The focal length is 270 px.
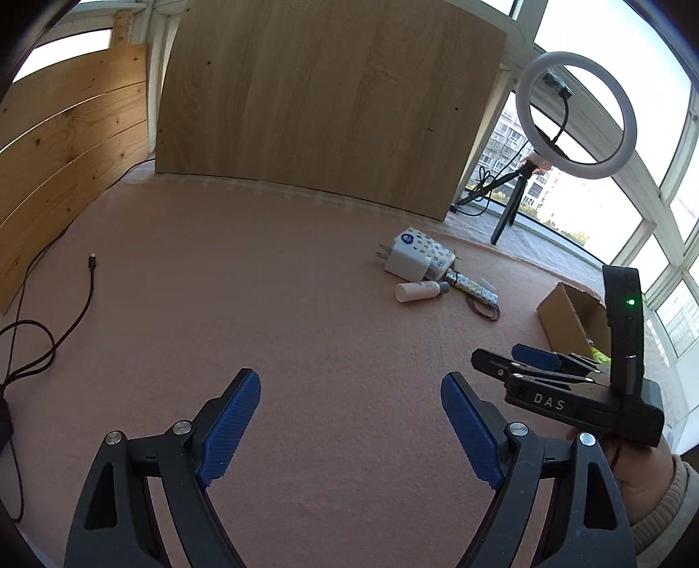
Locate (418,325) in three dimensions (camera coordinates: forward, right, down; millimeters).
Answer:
(276, 71, 30)

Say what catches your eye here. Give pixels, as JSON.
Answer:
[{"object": "dark cable", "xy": [90, 280]}]

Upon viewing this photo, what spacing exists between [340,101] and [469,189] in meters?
0.327

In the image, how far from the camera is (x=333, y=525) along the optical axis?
0.135 m

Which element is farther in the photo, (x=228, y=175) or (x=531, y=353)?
(x=228, y=175)

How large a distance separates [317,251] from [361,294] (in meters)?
0.079

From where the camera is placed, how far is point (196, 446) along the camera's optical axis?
0.062 m

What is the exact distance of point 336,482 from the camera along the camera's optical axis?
15.8 centimetres

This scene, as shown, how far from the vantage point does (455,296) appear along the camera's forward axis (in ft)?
1.066

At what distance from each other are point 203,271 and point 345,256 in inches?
6.46

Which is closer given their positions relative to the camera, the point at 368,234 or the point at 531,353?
the point at 531,353

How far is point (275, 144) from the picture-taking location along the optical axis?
36.6cm

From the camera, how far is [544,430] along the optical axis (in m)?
0.219

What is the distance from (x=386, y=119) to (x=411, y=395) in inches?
15.12

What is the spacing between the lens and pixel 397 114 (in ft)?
1.133

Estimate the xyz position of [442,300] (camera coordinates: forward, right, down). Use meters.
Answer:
(0.314, 0.111, 0.004)

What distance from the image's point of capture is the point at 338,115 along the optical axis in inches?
13.58

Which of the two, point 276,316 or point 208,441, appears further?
point 276,316
